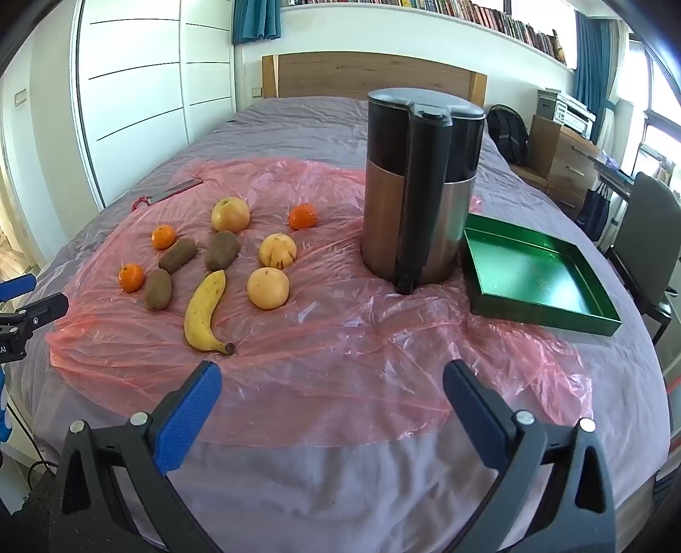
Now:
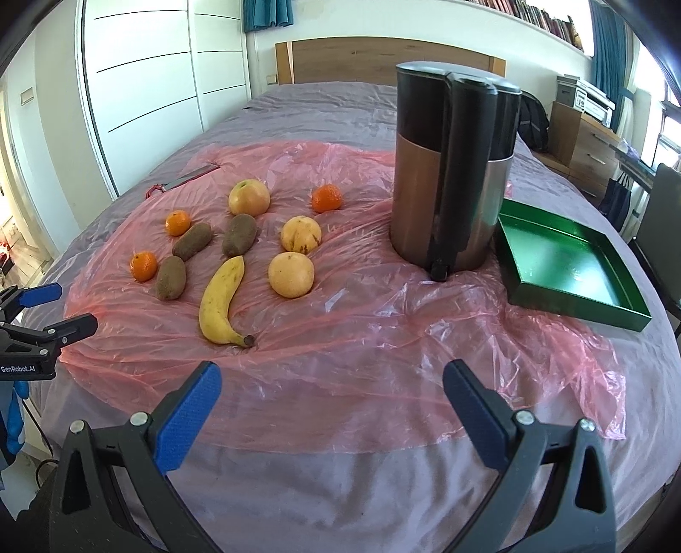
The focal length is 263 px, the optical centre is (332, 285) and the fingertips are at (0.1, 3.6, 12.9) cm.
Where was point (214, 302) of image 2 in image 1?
[198, 313]
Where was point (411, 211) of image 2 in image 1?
[380, 230]
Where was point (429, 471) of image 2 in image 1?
[393, 464]
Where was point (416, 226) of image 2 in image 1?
[384, 243]
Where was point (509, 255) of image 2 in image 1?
[472, 268]
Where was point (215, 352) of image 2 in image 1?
[199, 358]
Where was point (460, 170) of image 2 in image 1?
[417, 195]
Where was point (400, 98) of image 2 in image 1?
[370, 125]
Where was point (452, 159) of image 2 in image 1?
[410, 186]
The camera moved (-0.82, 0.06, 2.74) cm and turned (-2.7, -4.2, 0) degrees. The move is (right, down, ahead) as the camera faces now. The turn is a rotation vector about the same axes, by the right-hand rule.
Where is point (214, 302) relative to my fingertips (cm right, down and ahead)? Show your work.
Same point in image 1: (198, 313)
Lens distortion: too large to triangulate
Depth by eye ~ 25.4 cm
Right of the camera ~ -12.2 cm
Down from the camera ~ 1.7 cm
Offset = (right, down, depth) - fingertips = (-12.2, 1.7, 25.4) - (0.1, 3.6, 12.9) = (-12.3, -1.9, 12.5) cm
If I closed now, would that point be between the fingertips? no
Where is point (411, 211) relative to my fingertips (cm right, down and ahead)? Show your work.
Same point in image 1: (380, 230)
Lens distortion: too large to triangulate
Depth by eye ~ 28.0 cm
Right of the camera ~ 9.0 cm
Down from the camera ~ -8.4 cm
Offset = (right, down, depth) - fingertips = (9.0, -8.4, 28.0) - (0.1, 3.6, 12.9) = (8.9, -12.0, 15.1) cm
If I closed now, would that point be between the fingertips? no
